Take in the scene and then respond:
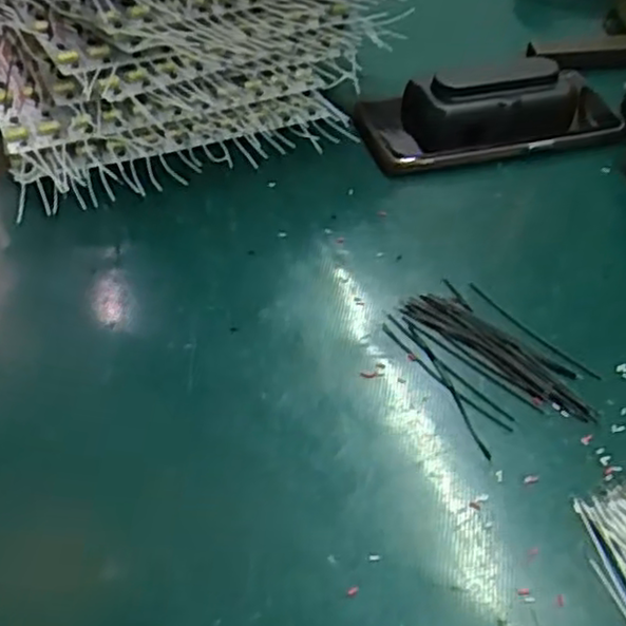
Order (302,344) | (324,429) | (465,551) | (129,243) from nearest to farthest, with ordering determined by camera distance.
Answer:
1. (465,551)
2. (324,429)
3. (302,344)
4. (129,243)

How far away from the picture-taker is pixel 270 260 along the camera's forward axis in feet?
1.287

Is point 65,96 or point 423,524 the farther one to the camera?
point 65,96

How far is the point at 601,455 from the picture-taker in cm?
31.2

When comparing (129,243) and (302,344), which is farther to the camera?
(129,243)

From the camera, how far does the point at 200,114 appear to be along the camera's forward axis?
44.4 centimetres

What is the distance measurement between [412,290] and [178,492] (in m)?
0.154

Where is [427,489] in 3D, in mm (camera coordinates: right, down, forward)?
(47, 72, 300)

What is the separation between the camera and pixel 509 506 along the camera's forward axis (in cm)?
29.7

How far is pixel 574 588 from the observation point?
274 mm

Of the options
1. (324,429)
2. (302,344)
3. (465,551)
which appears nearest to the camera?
(465,551)

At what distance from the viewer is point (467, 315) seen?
357 millimetres

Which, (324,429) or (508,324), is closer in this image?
(324,429)

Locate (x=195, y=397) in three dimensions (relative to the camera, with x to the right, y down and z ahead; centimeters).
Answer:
(-5.3, 3.8, 33.2)

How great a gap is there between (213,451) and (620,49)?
0.414 m

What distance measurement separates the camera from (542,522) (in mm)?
292

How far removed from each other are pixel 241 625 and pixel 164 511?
2.13 inches

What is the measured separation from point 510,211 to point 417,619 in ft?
0.776

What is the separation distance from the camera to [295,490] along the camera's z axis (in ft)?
0.982

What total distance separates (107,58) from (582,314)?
0.298m

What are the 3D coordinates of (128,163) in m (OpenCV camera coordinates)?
(-0.109, -0.089, 0.437)

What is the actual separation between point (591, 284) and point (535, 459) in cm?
11.3

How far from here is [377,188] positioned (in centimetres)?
43.1
